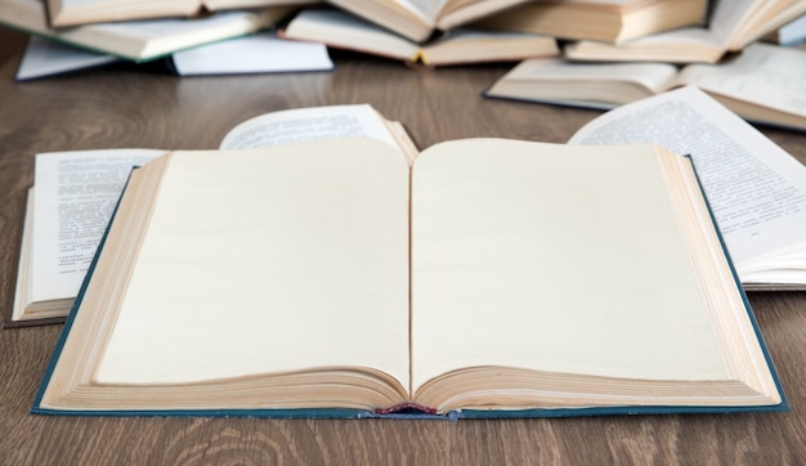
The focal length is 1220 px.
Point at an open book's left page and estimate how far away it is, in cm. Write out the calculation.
Position in the image: (253, 279)
Edge pixels: (70, 334), (407, 233)
Size in pixels = √((407 - 70)² + (334 - 233)²) = 352 px
True size ≈ 17.5 cm
Distance from the camera = focal length · true size / size in pixels = 1220 · 17.5 / 352 = 60.7 cm
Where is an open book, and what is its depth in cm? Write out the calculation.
Position in the image: (408, 285)
Edge pixels: (84, 290), (733, 285)
Size in pixels = √((733 - 84)² + (290 - 285)²) = 649 px
True size ≈ 31.7 cm
Distance from the camera = focal length · true size / size in pixels = 1220 · 31.7 / 649 = 59.6 cm
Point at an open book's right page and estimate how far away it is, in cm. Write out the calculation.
Position in the image: (551, 265)
Edge pixels: (412, 222), (708, 317)
Size in pixels = √((708 - 412)² + (317 - 222)²) = 311 px
True size ≈ 15.5 cm
Distance from the camera = focal length · true size / size in pixels = 1220 · 15.5 / 311 = 60.8 cm
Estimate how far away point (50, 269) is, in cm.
65.7
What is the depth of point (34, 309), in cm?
63.9
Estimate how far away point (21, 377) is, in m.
0.600
